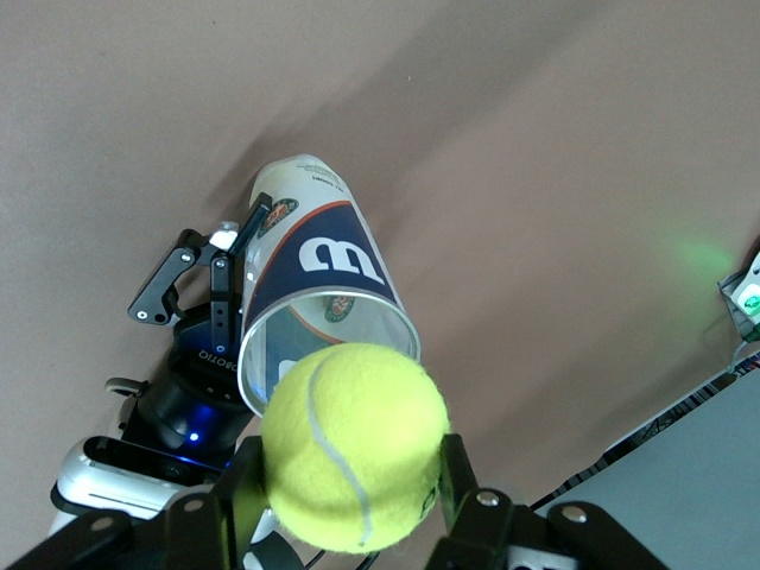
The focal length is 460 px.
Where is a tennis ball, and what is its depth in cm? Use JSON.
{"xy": [354, 445], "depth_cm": 13.2}
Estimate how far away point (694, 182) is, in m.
0.458
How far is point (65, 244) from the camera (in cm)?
33.8
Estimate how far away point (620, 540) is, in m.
0.095
